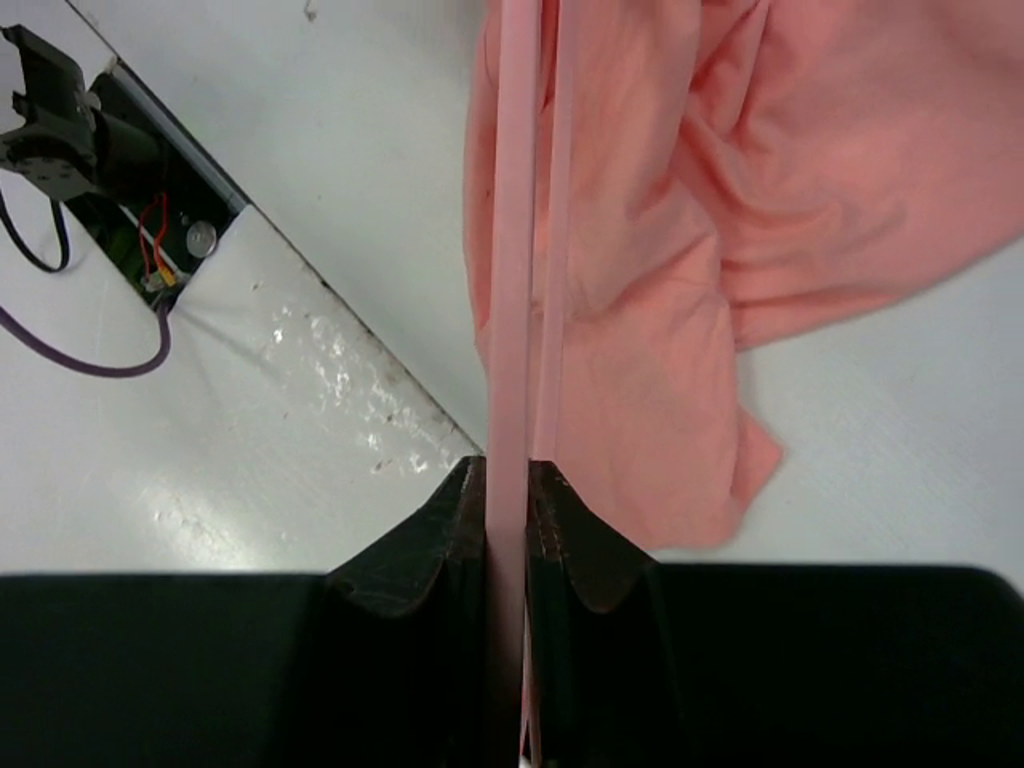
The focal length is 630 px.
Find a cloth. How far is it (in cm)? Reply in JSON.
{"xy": [791, 164], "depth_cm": 37.2}
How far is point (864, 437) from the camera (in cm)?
36.8
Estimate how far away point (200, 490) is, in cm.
51.4
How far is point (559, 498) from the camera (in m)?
0.110
